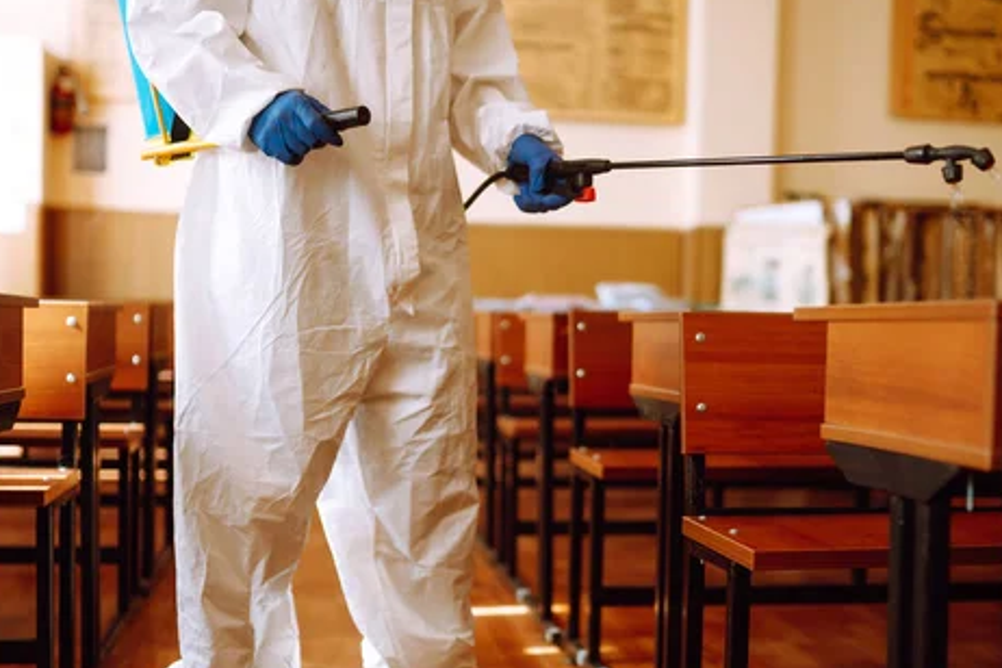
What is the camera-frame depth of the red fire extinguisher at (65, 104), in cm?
574.2
